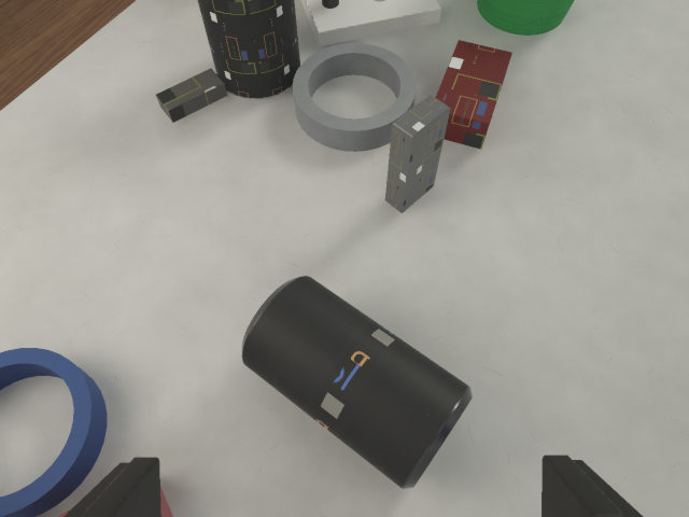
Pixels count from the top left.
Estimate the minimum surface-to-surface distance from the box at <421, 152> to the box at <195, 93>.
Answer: about 174mm
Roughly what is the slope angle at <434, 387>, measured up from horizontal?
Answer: about 23°
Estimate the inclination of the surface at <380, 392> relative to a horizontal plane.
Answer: about 12°
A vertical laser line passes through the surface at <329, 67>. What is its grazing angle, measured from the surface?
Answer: about 0°
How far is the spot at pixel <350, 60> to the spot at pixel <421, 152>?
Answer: about 155mm
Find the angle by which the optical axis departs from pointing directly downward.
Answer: about 30°
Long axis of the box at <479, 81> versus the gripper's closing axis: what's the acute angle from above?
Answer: about 69°
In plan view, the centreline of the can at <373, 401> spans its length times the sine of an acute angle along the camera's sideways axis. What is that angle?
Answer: about 52°
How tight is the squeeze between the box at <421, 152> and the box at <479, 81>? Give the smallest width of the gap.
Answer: about 42mm
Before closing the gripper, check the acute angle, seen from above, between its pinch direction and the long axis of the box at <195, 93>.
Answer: about 36°
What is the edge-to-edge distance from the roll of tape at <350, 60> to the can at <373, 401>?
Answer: about 139mm
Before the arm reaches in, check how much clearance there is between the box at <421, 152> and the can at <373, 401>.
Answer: about 98mm
